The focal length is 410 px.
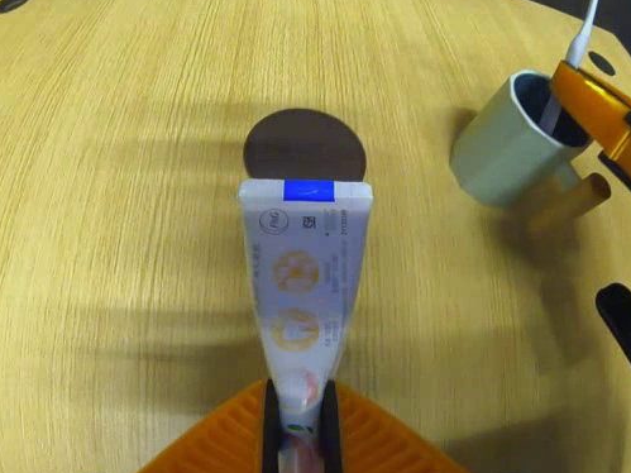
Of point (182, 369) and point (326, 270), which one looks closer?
point (326, 270)

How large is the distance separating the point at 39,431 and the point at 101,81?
0.36 m

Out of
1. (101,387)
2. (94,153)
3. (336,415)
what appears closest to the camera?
(336,415)

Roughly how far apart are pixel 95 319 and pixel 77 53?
1.064ft

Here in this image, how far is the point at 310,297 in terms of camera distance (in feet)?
0.38

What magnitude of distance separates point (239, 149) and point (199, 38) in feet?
0.62

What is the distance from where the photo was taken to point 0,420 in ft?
0.66

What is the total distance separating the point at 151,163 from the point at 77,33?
259mm

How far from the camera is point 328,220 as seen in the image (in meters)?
0.11

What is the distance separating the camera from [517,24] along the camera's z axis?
536 mm

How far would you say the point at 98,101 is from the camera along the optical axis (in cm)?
31.3

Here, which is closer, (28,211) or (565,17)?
(28,211)

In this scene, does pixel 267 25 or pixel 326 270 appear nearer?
pixel 326 270

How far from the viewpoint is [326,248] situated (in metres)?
0.11

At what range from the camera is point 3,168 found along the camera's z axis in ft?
0.90

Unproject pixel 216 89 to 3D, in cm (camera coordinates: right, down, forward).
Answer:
(-9.3, -15.7, 34.6)

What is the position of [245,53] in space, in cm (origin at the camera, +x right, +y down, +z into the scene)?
(-7.2, -21.9, 37.8)

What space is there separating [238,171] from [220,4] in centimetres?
30.0

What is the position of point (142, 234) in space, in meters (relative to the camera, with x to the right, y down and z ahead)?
(-0.127, 0.000, 0.275)

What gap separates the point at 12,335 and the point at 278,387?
244mm

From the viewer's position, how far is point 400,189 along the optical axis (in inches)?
13.32

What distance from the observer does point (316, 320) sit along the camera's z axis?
0.380 feet

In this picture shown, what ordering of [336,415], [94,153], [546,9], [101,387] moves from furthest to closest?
1. [546,9]
2. [94,153]
3. [101,387]
4. [336,415]
